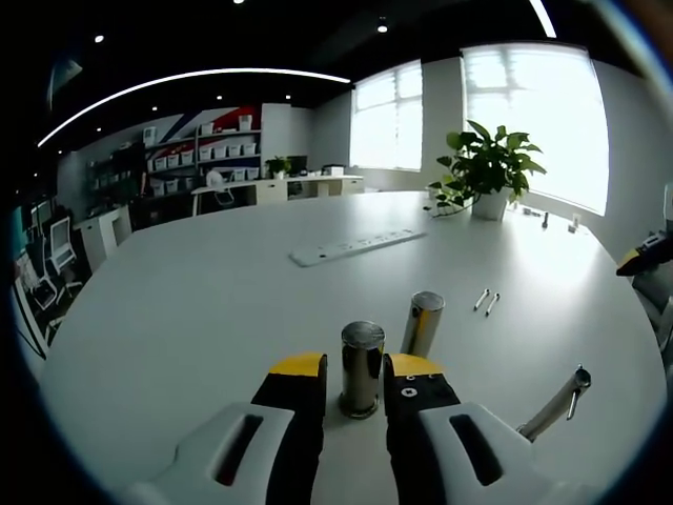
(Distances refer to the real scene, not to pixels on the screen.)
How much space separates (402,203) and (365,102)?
379.5 cm

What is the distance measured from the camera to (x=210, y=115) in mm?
3746

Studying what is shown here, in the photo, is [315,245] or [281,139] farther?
[281,139]

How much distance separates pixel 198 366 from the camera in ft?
0.424

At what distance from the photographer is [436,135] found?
2.408 m

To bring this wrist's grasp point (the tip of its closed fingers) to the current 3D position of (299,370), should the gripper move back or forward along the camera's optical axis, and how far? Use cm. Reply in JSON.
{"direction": "back", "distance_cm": 3.1}

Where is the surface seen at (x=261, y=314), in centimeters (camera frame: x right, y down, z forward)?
(-8.8, 5.7, 20.3)

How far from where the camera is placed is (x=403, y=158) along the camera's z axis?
3.131 m

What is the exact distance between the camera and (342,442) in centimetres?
9.3

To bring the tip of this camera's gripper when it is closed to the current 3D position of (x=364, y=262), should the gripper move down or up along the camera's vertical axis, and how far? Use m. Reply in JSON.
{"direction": "up", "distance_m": 0.050}

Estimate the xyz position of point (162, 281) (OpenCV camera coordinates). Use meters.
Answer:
(-0.276, 0.037, 0.239)

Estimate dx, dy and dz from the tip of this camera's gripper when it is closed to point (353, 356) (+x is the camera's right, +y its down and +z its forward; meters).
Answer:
(-0.002, -0.015, -0.025)

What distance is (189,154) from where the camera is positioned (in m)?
3.600

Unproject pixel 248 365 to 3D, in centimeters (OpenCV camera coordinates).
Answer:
(-7.7, 8.3, 14.2)

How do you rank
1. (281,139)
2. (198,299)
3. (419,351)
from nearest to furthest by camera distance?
(419,351), (198,299), (281,139)

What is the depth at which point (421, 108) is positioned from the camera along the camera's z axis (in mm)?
2585

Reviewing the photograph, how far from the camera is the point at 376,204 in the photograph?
2.574 feet

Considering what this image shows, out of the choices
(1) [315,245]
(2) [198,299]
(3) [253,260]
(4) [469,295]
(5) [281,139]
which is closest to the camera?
(2) [198,299]

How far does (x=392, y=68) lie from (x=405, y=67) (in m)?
0.284

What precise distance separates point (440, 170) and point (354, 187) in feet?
4.272

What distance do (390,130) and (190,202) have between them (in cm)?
428.8

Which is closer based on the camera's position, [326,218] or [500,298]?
[500,298]

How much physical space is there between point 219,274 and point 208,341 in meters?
0.138

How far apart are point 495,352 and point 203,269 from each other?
37.6cm

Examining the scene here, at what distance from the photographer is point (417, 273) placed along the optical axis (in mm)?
294

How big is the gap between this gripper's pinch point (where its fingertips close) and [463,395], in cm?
8.4
